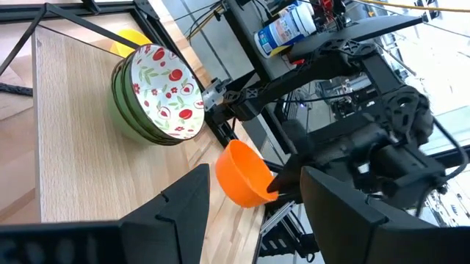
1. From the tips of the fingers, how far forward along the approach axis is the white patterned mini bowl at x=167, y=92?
about 23.0 cm
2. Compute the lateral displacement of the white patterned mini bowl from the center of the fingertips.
left: 10.7 cm
